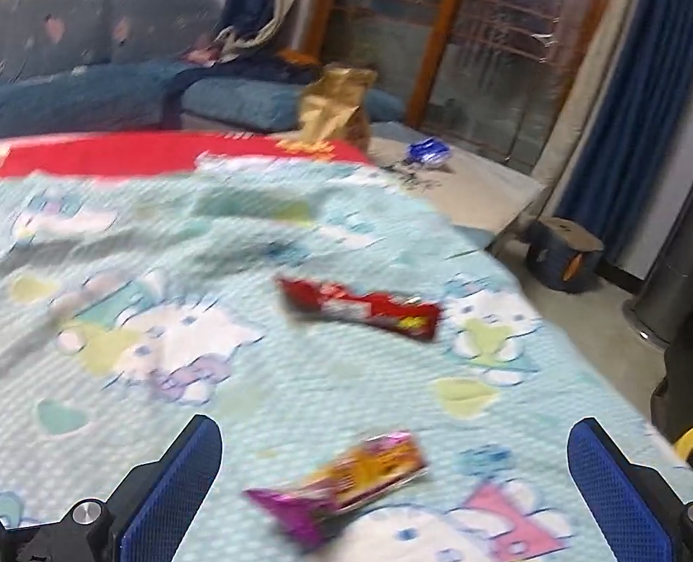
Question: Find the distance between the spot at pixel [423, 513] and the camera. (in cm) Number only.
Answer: 16.7

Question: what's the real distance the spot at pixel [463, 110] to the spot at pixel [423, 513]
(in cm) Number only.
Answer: 246.7

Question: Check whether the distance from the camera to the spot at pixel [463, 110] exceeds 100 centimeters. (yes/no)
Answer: yes

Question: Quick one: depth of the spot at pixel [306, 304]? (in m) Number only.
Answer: 0.267

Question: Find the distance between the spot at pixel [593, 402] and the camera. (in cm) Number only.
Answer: 24.8

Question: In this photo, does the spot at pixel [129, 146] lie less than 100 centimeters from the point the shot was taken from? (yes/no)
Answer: yes

